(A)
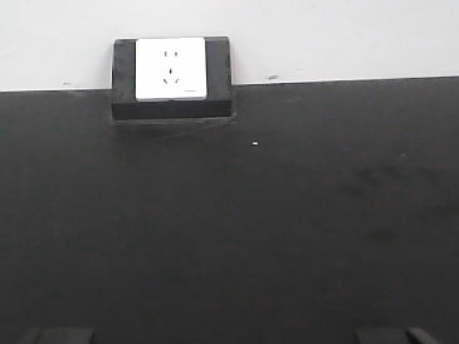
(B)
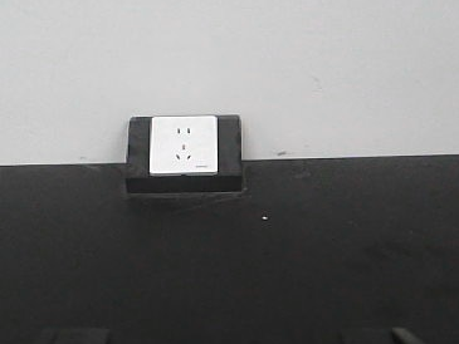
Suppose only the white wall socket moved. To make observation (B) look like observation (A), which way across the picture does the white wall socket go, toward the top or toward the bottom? toward the top
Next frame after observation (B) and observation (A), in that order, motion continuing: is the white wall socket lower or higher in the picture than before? higher
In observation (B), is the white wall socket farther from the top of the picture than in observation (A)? yes
